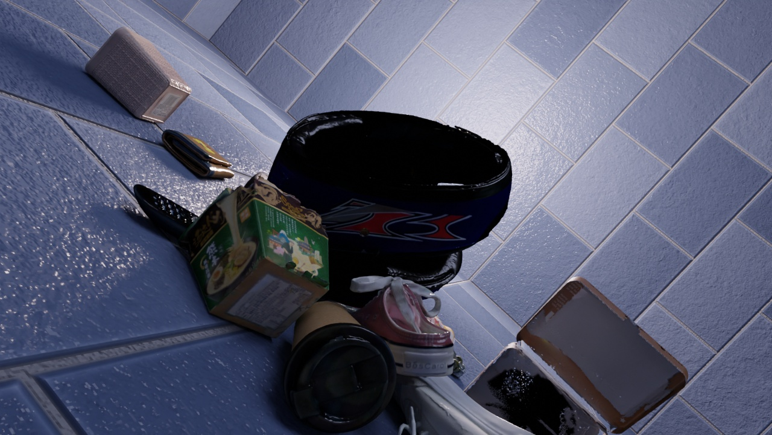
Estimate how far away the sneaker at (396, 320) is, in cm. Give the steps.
Edge pixels: (352, 280), (452, 372)
True size across the line of sight ≈ 14.8 cm
Size in the image = √((452 − 352)² + (372 − 280)²) = 136 px
Focal length ≈ 550 px
Distance from the camera = focal length × true size / size in the image = 550 × 14.8 / 136 = 59.9 cm
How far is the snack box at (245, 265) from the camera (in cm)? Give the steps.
Edge pixels: (209, 313), (313, 210)
True size across the line of sight ≈ 14.0 cm
Size in the image = √((313 − 209)² + (313 − 210)²) = 146 px
Distance from the camera = focal length × true size / size in the image = 550 × 14.0 / 146 = 52.7 cm
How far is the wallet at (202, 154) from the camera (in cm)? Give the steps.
Edge pixels: (165, 129), (226, 178)
True size across the line of sight ≈ 12.0 cm
Size in the image = √((226 − 165)² + (178 − 129)²) = 78 px
Distance from the camera = focal length × true size / size in the image = 550 × 12.0 / 78 = 84.6 cm
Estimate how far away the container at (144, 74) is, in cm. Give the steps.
Edge pixels: (103, 43), (175, 110)
True size across the line of sight ≈ 15.0 cm
Size in the image = √((175 − 103)² + (110 − 43)²) = 98 px
Distance from the camera = focal length × true size / size in the image = 550 × 15.0 / 98 = 84.2 cm
